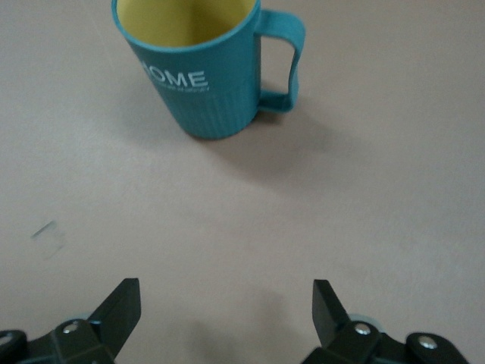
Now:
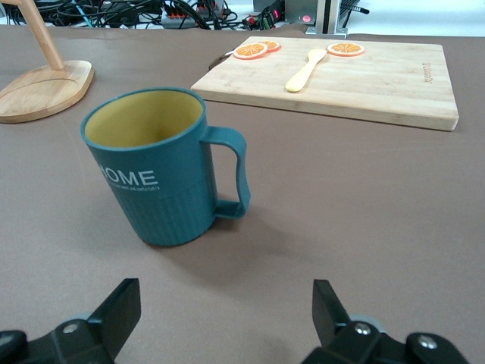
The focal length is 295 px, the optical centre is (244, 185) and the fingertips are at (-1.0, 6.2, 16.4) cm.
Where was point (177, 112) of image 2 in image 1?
out of view
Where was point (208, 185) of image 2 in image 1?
[256, 79]
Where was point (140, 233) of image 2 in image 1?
[184, 127]
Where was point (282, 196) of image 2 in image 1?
[330, 85]
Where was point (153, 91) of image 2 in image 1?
out of view
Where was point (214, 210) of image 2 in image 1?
[258, 102]
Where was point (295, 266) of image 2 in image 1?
[339, 164]
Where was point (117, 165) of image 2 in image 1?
[164, 65]
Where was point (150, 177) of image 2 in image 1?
[200, 78]
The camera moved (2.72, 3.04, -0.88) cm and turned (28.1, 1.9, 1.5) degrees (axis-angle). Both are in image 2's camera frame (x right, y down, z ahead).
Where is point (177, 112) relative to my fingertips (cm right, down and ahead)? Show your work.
Match in image 1: out of view, so can't triangulate
Estimated depth ≈ 23.4 cm
Right of the camera = (x − centre x) × depth / focal length = (177 − 244) × 23.4 / 295 = -5.3 cm
Down from the camera = (y − centre y) × depth / focal length = (112 − 185) × 23.4 / 295 = -5.8 cm
Offset = (right, down, depth) − fingertips = (-5.3, -5.8, 23.4) − (-1.0, 6.2, 16.4) = (-4.3, -12.0, 7.0) cm
Between the fingers? no
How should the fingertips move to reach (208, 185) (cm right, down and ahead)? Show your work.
Match in image 1: (256, 79)
Lens distortion: small
Without the rotation = (256, 79) rotated by (-28.1, -1.9, -1.5) degrees = (245, 228)
Disparity in y = 228 − 185 = 43 px
Pixels from centre = 228 − 185 = 43 px
Depth = (focal length × move down − pixels from centre × move ahead) / disparity = (295 × 3.04 − 43 × (-0.88)) / 43 = (896.8 − (-37.84)) / 43 = 934.64 / 43 = 21.7 cm
Right of the camera = (x − centre x) × depth / focal length = (208 − 244) × 21.7 / 295 = -2.6 cm
Down from the camera = (y − centre y) × depth / focal length = (185 − 185) × 21.7 / 295 = 0.0 cm
Offset = (right, down, depth) − fingertips = (-2.6, 0.0, 21.7) − (-1.0, 6.2, 16.4) = (-1.6, -6.2, 5.3) cm
Between the fingers? no
